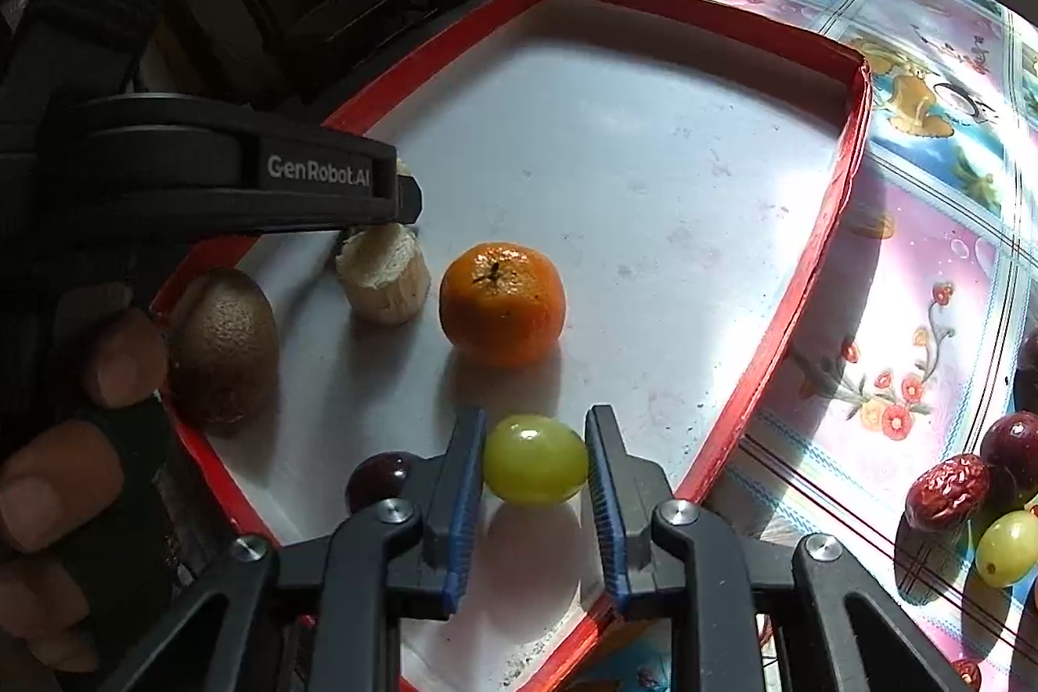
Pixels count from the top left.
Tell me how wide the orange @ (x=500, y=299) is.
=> ~3.5 centimeters.
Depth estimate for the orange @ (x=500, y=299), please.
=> ~12.5 centimeters.
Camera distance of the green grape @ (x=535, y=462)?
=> ~10.5 centimeters.
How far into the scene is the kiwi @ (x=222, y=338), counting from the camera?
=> ~13.2 centimeters.
